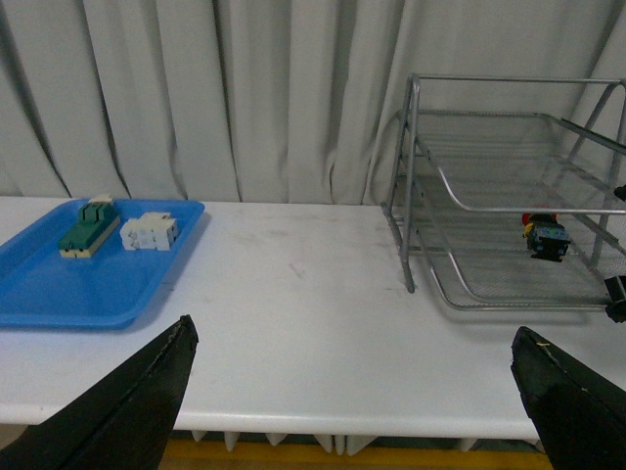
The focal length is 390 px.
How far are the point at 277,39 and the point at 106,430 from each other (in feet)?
2.055

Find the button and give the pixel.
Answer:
(545,236)

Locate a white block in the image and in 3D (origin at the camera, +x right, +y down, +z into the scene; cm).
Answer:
[150, 232], at (-24.7, -1.3, 59.2)

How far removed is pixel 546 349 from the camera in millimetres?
87

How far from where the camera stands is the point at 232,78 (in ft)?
2.046

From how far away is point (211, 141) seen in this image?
0.679m

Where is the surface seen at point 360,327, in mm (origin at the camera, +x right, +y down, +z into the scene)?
(58, 106, 478)

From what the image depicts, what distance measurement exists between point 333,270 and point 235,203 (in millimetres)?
290

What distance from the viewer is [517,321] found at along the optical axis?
49.3 centimetres

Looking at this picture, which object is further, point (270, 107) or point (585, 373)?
point (270, 107)

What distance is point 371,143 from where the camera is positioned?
68.7 centimetres

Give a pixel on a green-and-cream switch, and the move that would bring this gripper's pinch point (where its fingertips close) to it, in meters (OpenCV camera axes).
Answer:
[89,228], offset (-0.358, -0.041, 0.505)

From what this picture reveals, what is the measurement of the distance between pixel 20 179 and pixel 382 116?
0.682 metres

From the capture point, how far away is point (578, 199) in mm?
602

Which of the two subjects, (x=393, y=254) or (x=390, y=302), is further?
(x=393, y=254)

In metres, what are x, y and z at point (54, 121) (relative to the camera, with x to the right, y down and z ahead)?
(-0.442, -0.204, 0.662)

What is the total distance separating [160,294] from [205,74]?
34.6 centimetres

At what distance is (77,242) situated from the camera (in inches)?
22.70

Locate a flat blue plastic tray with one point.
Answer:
(59,295)

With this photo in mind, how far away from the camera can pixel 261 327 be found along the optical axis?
0.475 m

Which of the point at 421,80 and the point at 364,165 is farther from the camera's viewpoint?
the point at 364,165
